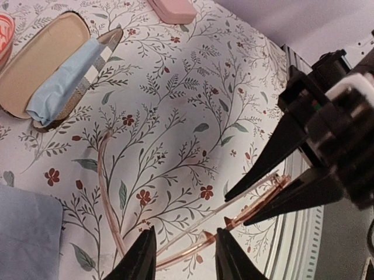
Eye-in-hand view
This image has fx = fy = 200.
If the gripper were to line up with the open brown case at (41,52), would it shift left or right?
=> left
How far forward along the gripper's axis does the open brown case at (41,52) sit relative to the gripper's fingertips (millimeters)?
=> 137 millimeters
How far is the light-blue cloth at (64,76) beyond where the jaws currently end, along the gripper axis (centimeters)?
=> 14 centimeters
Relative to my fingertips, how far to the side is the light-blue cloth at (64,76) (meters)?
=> 0.14 meters to the left
